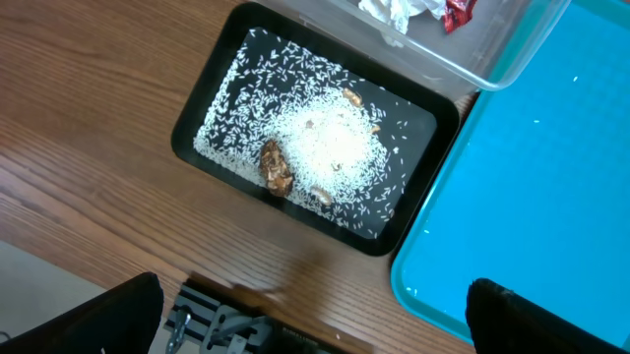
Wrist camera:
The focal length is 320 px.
In the left-right direction, the black tray at x=189, y=139 is displaced from the claw by 149 mm to the left.
The separation between the fingertips and the rice scraps at x=330, y=147 measures 289 mm.
From the viewpoint of this photo, the black tray at x=189, y=139 is 376 mm away.
